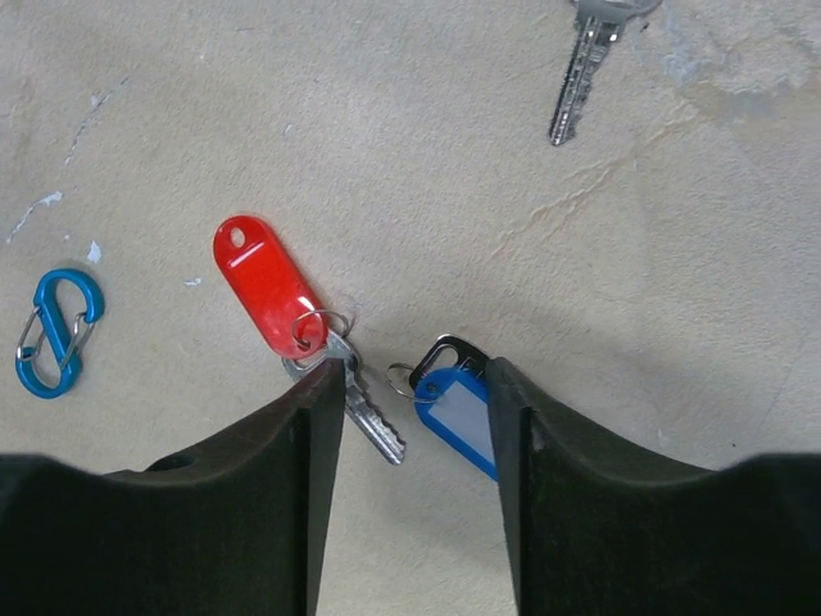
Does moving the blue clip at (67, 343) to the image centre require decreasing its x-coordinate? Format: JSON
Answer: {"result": "no"}
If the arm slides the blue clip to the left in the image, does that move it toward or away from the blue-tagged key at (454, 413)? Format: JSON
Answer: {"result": "away from"}
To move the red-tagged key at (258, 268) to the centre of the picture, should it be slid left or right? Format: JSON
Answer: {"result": "right"}
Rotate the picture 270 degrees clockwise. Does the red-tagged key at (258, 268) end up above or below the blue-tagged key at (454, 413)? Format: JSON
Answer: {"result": "below"}
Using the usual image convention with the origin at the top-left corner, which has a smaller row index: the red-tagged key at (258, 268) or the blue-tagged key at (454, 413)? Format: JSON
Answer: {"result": "the red-tagged key"}
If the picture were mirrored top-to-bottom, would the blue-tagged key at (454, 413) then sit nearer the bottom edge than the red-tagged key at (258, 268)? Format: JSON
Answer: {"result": "no"}
